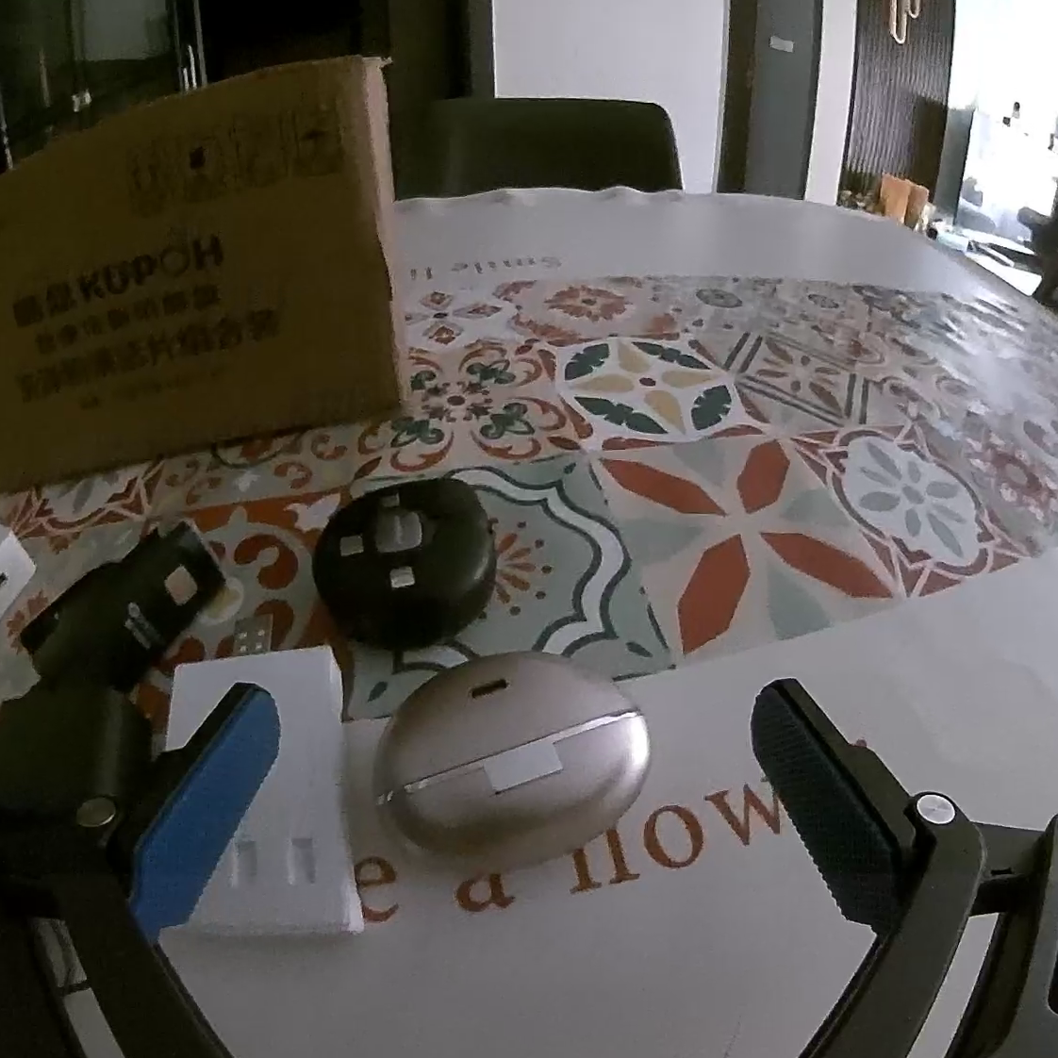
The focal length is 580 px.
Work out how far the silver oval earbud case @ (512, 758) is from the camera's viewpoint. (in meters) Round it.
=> 0.11
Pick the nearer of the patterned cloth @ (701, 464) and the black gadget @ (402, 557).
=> black gadget
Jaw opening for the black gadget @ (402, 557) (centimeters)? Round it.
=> 5
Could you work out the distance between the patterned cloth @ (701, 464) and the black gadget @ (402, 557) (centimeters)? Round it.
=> 13
